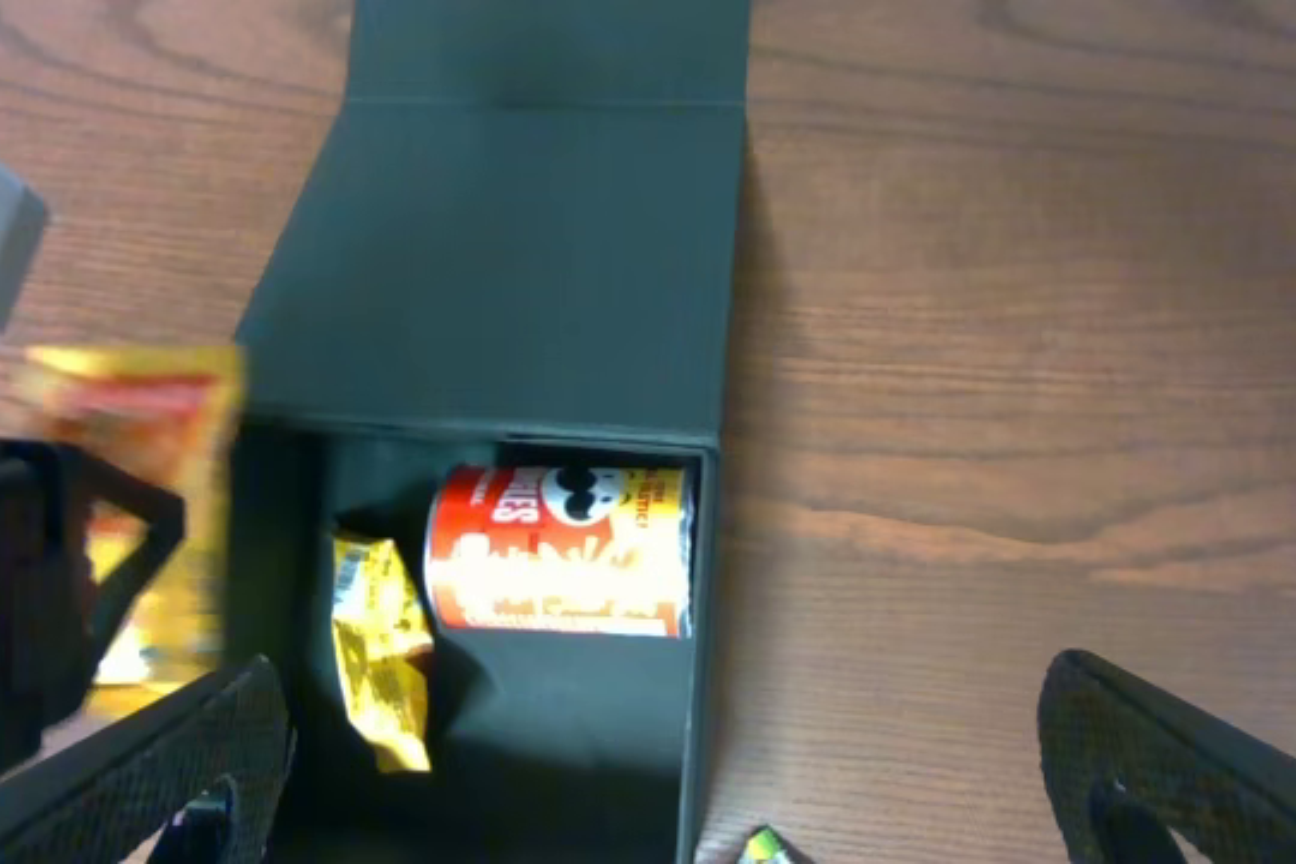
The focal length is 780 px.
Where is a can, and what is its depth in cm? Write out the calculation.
Location: (558, 541)
Opposite edges: (428, 542), (687, 553)
Size in pixels = √((687 − 428)² + (553 − 542)²) = 259 px
True size ≈ 9.8 cm
Distance = focal length × true size ÷ size in pixels = 780 × 9.8 ÷ 259 = 29.5 cm
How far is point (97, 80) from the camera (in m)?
0.41
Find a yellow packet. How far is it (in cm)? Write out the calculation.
Location: (382, 644)
Opposite edges: (337, 654), (428, 654)
Size in pixels = 428 − 337 = 91 px
True size ≈ 3.9 cm
Distance = focal length × true size ÷ size in pixels = 780 × 3.9 ÷ 91 = 33.4 cm
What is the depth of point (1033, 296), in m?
0.35
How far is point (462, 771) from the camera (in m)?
0.36
